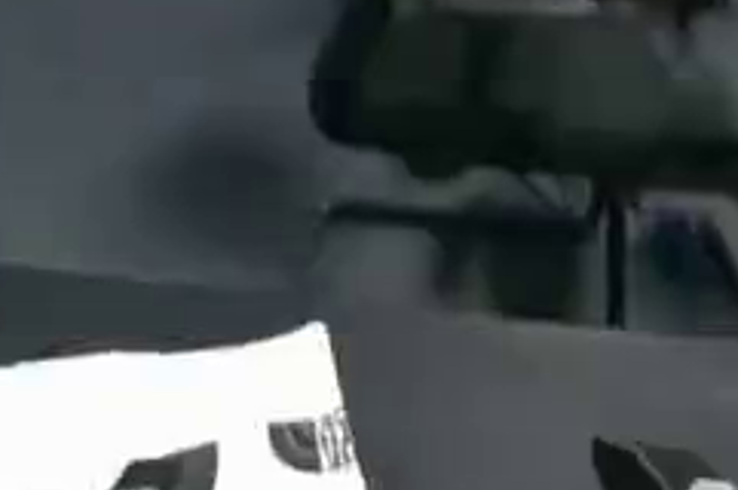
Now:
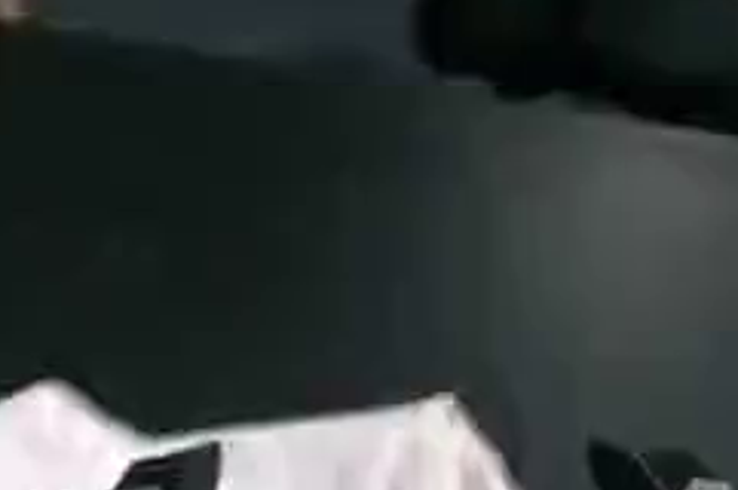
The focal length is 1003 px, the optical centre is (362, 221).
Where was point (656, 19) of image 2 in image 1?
[579, 76]
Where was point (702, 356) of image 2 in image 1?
out of view
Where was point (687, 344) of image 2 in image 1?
out of view
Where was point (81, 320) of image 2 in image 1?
out of view
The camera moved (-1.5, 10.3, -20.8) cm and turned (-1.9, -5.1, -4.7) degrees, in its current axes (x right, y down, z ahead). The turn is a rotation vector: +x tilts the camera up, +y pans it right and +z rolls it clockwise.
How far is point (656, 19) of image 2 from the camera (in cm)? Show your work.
Match in image 1: (579, 76)
Lens distortion: small
Corrected for the turn = (579, 76) rotated by (1.9, 5.1, 4.7) degrees = (689, 61)
Shift in y = 61 - 19 = 42 px
Pixels from centre = 61 - 221 = -160 px
Depth = (focal length * move down - pixels from centre * move ahead) / shift = (1003 * 10.3 - (-160) * (-20.8)) / 42 = (10330.9 - 3328) / 42 = 7002.9 / 42 = 166.7 cm
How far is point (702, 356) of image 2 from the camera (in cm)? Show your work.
Match in image 1: out of view, so can't triangulate
Depth by eye: about 40.2 cm
